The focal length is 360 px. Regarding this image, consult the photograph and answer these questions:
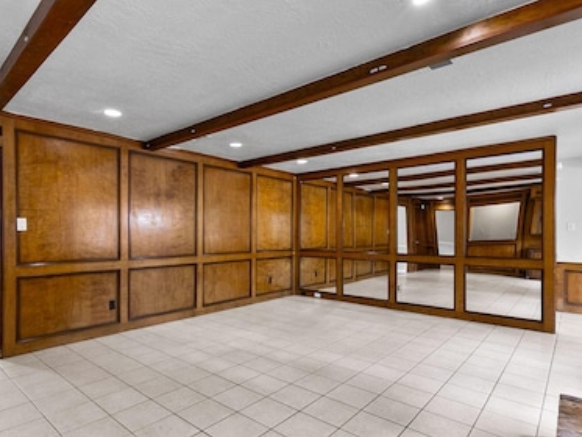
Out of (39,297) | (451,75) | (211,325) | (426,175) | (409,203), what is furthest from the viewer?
(409,203)

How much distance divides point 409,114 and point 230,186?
124 inches

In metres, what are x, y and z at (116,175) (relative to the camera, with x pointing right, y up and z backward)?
(-2.29, 0.54, -4.46)

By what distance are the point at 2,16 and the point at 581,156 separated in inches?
288

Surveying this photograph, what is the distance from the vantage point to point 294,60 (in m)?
2.66

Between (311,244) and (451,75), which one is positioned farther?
(311,244)

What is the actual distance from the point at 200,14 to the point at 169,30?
0.27 metres

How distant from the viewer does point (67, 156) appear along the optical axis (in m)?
4.00

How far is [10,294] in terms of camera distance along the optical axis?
136 inches

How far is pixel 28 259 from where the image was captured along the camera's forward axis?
3631 millimetres

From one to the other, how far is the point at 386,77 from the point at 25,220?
379cm

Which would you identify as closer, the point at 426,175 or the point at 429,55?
the point at 429,55

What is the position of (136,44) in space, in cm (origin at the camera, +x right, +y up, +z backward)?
(-104, 114, -234)

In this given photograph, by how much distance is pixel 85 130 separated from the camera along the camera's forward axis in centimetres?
414

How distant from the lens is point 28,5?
73.0 inches

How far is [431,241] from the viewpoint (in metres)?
12.0

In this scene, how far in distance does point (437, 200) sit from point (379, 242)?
3.06 meters

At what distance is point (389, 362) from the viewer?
3589 mm

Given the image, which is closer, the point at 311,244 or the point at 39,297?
the point at 39,297

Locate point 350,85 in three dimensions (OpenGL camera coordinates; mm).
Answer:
(422, 1005, -2848)

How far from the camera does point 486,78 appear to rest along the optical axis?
3.16m

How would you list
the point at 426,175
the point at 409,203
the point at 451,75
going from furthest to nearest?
1. the point at 409,203
2. the point at 426,175
3. the point at 451,75

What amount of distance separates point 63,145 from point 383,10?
367 cm
